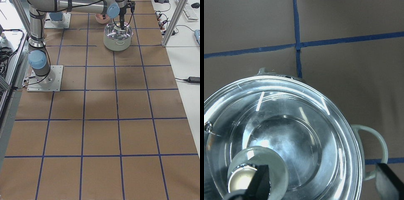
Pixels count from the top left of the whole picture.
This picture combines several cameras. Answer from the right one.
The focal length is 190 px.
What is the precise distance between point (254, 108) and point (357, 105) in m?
0.189

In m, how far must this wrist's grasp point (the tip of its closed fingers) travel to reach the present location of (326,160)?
0.161

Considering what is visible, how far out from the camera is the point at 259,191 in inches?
4.34

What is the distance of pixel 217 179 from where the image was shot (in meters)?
0.290

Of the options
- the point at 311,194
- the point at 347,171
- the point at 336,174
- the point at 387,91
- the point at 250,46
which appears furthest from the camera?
the point at 250,46

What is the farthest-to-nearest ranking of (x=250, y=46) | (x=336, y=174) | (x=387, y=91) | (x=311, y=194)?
(x=250, y=46), (x=387, y=91), (x=311, y=194), (x=336, y=174)

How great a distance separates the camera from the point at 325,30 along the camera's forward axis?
0.381 m

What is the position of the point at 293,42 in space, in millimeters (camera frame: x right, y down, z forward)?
(-21, -116, 388)

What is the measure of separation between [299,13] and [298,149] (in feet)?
0.877

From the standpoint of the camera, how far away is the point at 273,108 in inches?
12.51

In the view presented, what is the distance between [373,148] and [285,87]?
21.2 centimetres

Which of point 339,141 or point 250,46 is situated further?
point 250,46

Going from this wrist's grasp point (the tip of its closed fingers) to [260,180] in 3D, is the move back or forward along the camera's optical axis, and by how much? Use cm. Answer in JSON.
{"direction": "back", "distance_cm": 3.8}

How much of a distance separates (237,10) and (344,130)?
0.339m

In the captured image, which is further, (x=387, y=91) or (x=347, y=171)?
(x=387, y=91)

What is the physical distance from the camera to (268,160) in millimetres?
216

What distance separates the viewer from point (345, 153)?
253mm

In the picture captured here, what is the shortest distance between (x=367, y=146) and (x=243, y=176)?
0.246 meters

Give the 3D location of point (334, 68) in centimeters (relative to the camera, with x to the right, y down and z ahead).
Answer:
(6.0, -6.2, 37.5)

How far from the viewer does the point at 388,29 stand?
36.5cm

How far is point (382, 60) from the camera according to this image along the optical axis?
0.364m

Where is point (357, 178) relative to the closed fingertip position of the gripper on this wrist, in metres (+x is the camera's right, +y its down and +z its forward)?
(0.051, 0.038, 0.076)

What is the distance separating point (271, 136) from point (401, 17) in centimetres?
33.0

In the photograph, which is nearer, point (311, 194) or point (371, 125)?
point (311, 194)

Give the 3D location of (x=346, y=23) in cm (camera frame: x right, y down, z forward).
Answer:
(8.4, -15.1, 37.6)

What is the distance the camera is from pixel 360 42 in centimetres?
37.1

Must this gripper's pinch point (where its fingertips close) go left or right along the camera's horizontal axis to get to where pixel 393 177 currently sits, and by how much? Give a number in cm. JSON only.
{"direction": "right", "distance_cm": 4.1}
